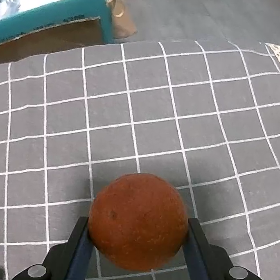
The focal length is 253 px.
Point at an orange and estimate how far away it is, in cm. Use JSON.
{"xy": [138, 222], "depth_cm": 9.3}
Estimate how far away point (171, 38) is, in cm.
81.4
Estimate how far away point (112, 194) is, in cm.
10.1
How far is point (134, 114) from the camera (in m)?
0.228
